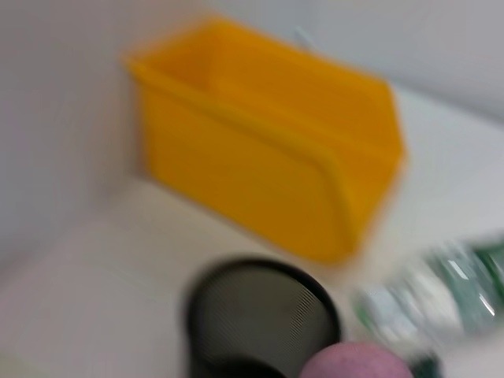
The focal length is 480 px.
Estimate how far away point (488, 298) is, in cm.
36.3
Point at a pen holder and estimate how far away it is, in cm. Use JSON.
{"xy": [264, 320], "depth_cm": 29.0}
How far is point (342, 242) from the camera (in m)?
0.384
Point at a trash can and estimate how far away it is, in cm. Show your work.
Location: (268, 177)
Edge pixels: (139, 89), (389, 187)
Apparent span = √((389 - 139)² + (187 - 89)²) = 269 px
Physical span ≈ 23.4 cm
Depth = focal length · physical span / apparent span = 480 · 23.4 / 269 = 41.8 cm
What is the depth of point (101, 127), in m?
0.394
